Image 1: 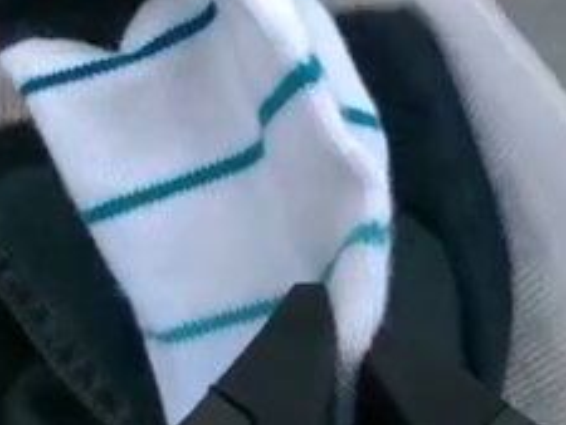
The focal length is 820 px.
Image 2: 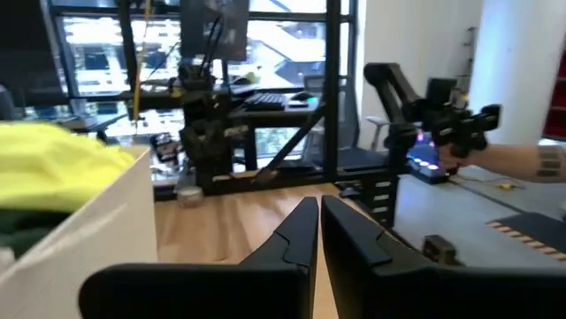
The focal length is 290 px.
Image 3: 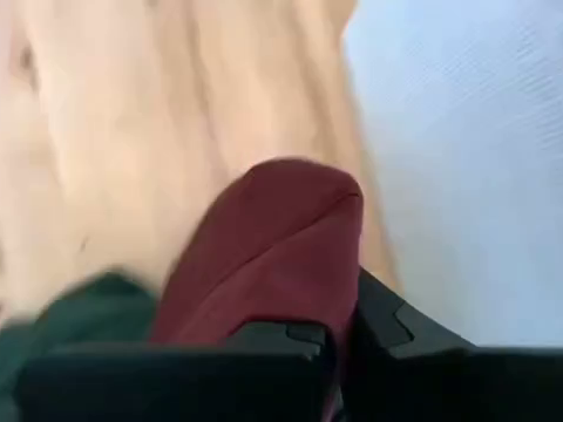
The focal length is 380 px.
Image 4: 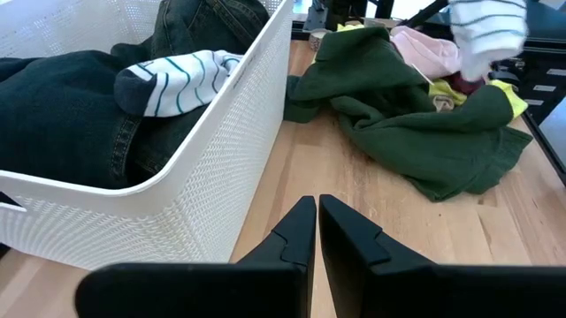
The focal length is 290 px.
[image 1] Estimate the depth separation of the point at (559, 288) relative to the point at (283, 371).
9.5 in

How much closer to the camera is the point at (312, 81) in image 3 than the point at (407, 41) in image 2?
106.5 in

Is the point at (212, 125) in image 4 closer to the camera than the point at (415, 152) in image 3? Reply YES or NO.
YES

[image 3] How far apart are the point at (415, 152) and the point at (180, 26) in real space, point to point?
9.0 in

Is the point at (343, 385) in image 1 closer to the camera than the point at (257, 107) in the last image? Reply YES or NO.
YES

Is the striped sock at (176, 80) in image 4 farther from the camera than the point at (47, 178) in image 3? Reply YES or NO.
NO

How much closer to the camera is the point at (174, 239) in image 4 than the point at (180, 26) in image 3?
5.5 in

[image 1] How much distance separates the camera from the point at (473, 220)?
11.9 in

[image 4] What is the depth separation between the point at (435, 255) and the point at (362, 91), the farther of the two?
4.6 in

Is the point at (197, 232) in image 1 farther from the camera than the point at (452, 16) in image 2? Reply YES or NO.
NO

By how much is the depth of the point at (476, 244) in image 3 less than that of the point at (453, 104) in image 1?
2.7 in

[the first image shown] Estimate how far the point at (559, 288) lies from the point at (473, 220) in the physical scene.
2.0 in

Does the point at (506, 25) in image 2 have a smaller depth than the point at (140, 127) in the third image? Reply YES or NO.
NO

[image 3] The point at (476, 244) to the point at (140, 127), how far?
10.4 in

